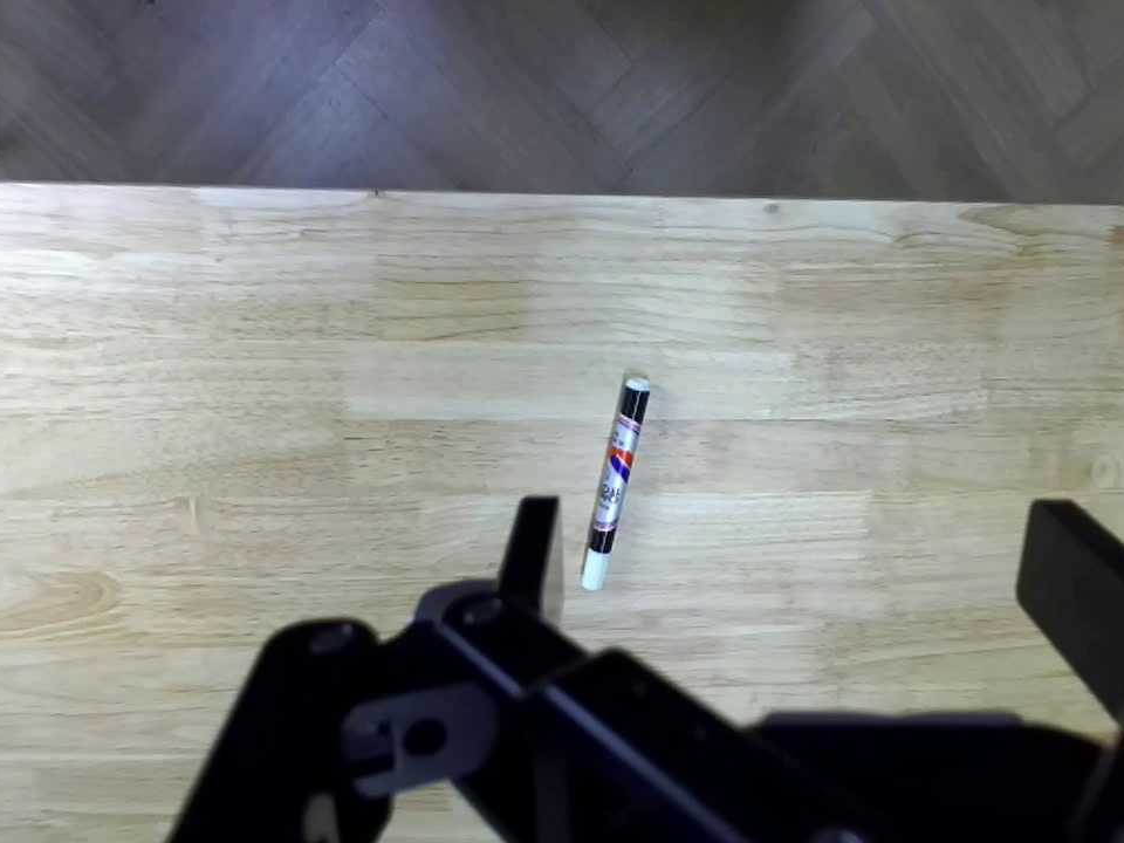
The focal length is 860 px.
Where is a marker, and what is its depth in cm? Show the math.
Pixel: (634, 390)
Edge pixels: (588, 589), (639, 377)
Apparent span = sqrt((639 - 588)**2 + (589 - 377)**2) = 218 px
Physical span ~ 14.8 cm
Depth = focal length * physical span / apparent span = 860 * 14.8 / 218 = 58.4 cm
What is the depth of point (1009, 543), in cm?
60.4
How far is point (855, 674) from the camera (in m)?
0.629
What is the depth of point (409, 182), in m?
1.142
